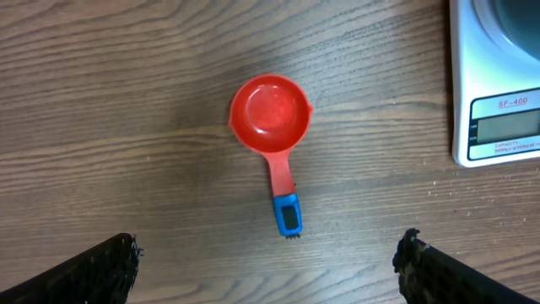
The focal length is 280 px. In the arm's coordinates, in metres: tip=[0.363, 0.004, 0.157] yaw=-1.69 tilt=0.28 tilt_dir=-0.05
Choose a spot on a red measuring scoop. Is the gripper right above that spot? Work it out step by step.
Red measuring scoop: at (271, 108)
Spot straight below the gripper: (273, 163)
Error right in the image ≈ -0.002 m
Error up in the image ≈ 0.046 m
Image right, in the arm's axes = (cos(yaw), sin(yaw)) = (cos(-1.69), sin(-1.69)) = (-0.119, -0.993)
Image up, in the arm's axes = (-sin(yaw), cos(yaw)) = (0.993, -0.119)
Move = error right × image right + error up × image up = -0.002 × (-0.119, -0.993) + 0.046 × (0.993, -0.119) = (0.046, -0.003) m
New position = tip + move = (0.363, 0.004) + (0.046, -0.003) = (0.409, 0.001) m
Distance to move = √(0.046² + (-0.003)²) = 0.046 m
Lined up (within 0.02 m)? 0.046 ≥ 0.02, so no
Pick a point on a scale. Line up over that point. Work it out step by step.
Scale: at (495, 24)
Spot straight below the gripper: (273, 163)
Error right in the image ≈ 0.158 m
Error up in the image ≈ 0.108 m
Image right, in the arm's axes = (cos(yaw), sin(yaw)) = (cos(-1.69), sin(-1.69)) = (-0.119, -0.993)
Image up, in the arm's axes = (-sin(yaw), cos(yaw)) = (0.993, -0.119)
Move = error right × image right + error up × image up = 0.158 × (-0.119, -0.993) + 0.108 × (0.993, -0.119) = (0.088, -0.170) m
New position = tip + move = (0.363, 0.004) + (0.088, -0.170) = (0.451, -0.166) m
Distance to move = √(0.088² + (-0.170)²) = 0.191 m
Lined up to begin with (within 0.02 m)? 0.191 ≥ 0.02, so no
